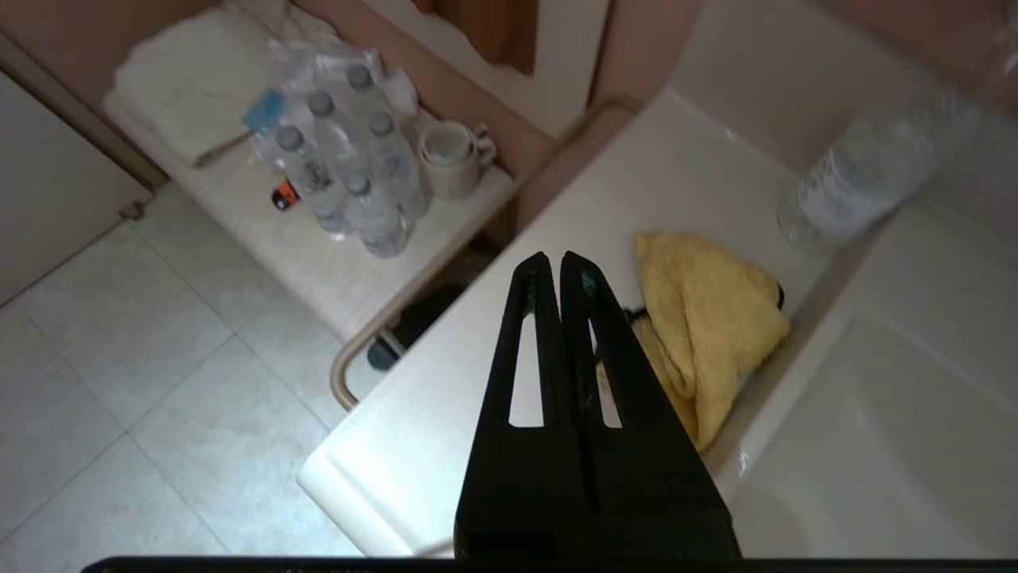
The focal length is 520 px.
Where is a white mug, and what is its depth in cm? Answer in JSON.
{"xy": [457, 150], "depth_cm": 86.3}
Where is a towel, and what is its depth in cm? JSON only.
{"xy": [712, 327], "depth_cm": 37.0}
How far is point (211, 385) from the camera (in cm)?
126.6
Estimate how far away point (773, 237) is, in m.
0.462
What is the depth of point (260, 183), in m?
0.962
